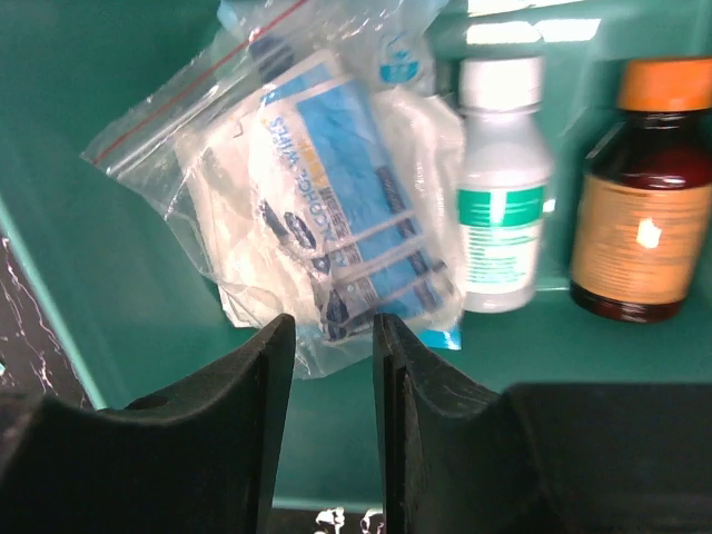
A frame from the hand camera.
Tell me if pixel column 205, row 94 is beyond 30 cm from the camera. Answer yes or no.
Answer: No.
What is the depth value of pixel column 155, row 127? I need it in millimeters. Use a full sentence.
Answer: The distance from the camera to pixel column 155, row 127 is 144 mm.
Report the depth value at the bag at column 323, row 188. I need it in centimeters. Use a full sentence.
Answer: The bag at column 323, row 188 lies at roughly 14.5 cm from the camera.
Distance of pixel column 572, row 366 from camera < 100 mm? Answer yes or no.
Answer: No.
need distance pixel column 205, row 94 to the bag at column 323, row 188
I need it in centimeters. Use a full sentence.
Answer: The estimated distance from the bag at column 323, row 188 to pixel column 205, row 94 is 5.1 cm.
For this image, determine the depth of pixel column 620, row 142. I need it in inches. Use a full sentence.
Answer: The range from the camera to pixel column 620, row 142 is 6.4 in.
